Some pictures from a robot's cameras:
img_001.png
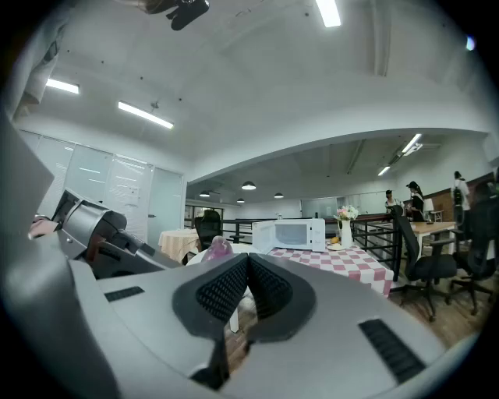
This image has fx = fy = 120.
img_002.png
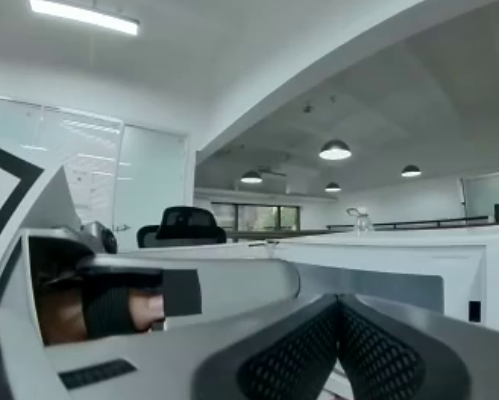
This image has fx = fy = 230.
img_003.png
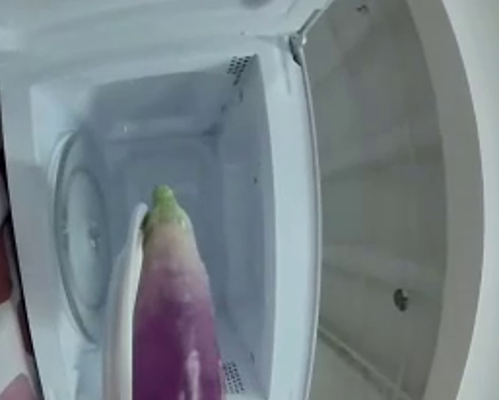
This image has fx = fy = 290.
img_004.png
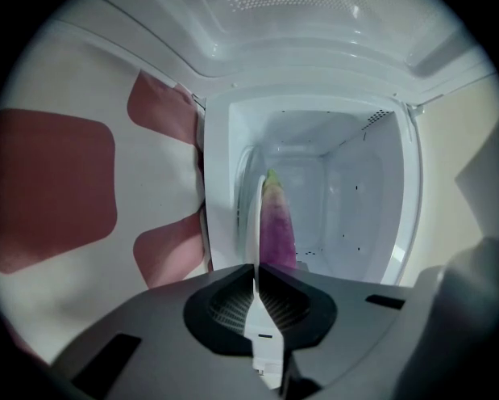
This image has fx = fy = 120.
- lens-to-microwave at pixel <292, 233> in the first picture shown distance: 97 cm.
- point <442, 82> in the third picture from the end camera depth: 218 cm.
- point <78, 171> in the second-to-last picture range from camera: 26 cm.
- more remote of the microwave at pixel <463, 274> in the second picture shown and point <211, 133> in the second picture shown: Point <211, 133> in the second picture shown.
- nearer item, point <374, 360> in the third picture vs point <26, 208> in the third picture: Point <26, 208> in the third picture.
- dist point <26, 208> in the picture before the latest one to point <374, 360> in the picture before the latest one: 367 cm.
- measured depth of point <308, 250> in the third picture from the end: 33 cm.
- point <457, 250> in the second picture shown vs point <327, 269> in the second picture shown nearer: Point <457, 250> in the second picture shown.
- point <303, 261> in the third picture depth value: 23 cm.
